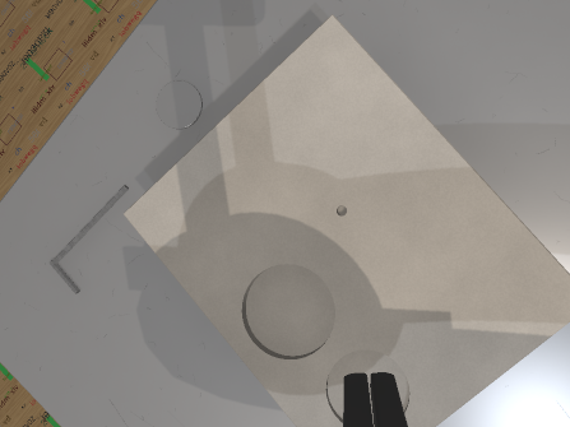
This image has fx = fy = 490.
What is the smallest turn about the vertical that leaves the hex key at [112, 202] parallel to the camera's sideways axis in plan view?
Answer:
44°
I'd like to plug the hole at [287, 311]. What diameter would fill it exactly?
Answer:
4 cm
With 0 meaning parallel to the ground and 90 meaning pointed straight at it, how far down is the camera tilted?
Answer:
76°
